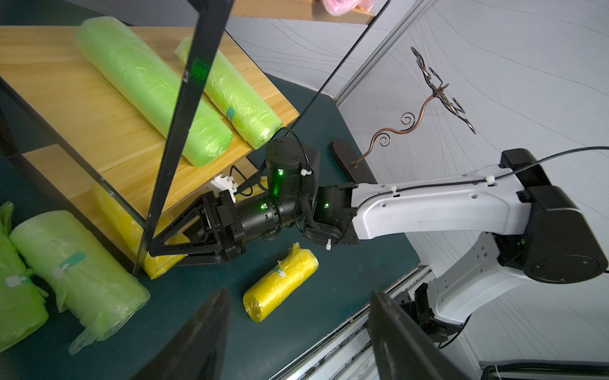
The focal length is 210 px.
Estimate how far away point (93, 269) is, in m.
0.23
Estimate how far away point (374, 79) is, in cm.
87.9
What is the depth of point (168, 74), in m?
0.20
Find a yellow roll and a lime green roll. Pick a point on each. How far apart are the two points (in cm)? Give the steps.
Yellow roll: at (265, 296), depth ≈ 32.2 cm
Lime green roll: at (113, 48), depth ≈ 18.5 cm
Offset in the image plane ≈ 29.1 cm
Depth offset = 32.2 − 18.5 = 13.7 cm
Total distance = √(offset in the image plane² + depth offset²) = √(29.1² + 13.7²) = 32.2 cm
